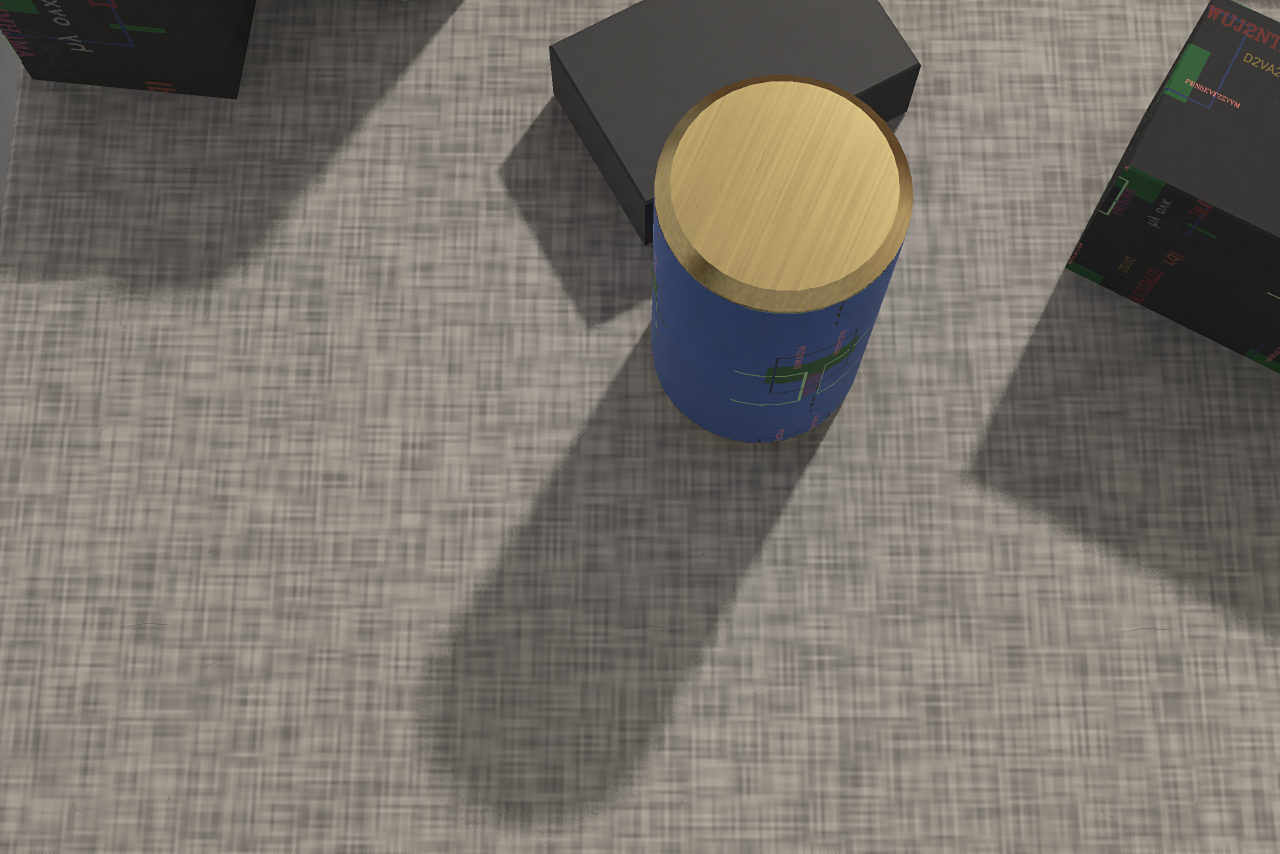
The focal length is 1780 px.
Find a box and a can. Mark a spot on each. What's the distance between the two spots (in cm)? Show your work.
Box: pixel (702, 53), depth ~ 56.0 cm
Can: pixel (772, 253), depth ~ 44.3 cm
Difference in the image plane ~ 7.5 cm
Depth difference = 56.0 - 44.3 = 11.7 cm
Total distance = sqrt(difference in the image plane**2 + depth difference**2) = sqrt(7.5**2 + 11.7**2) = 13.9 cm
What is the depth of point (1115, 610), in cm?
54.1
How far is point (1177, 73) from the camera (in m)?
0.510
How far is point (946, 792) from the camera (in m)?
0.524
